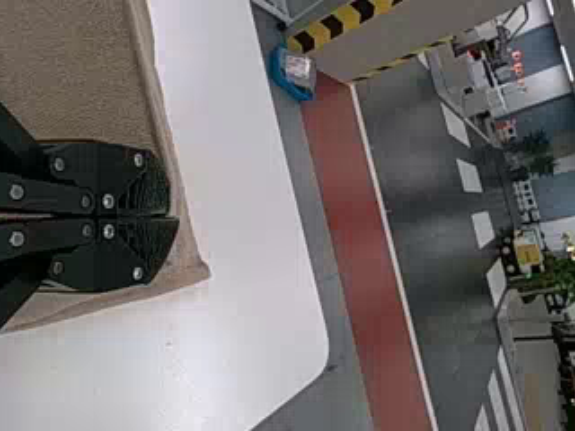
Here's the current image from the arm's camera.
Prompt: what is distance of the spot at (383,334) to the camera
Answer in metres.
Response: 2.46

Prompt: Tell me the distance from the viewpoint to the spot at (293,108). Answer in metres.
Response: 2.18

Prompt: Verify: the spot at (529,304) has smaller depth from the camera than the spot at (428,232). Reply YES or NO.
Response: NO

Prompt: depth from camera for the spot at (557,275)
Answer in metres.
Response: 7.18

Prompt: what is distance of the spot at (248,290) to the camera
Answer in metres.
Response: 0.40

